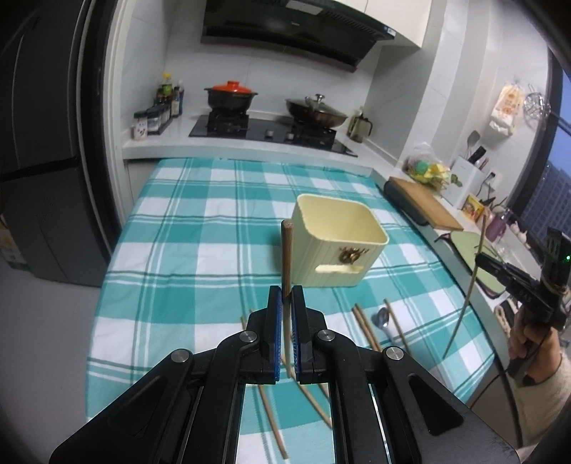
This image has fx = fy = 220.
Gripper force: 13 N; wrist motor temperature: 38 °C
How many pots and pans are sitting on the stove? There are two pots and pans on the stove.
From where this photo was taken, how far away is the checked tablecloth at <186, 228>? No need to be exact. 450 millimeters.
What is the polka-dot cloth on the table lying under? The cloth is checked, not polka-dot.
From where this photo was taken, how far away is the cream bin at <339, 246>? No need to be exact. 339 millimeters.
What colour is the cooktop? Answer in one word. Black
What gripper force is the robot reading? The gripper force reading is 13 N.
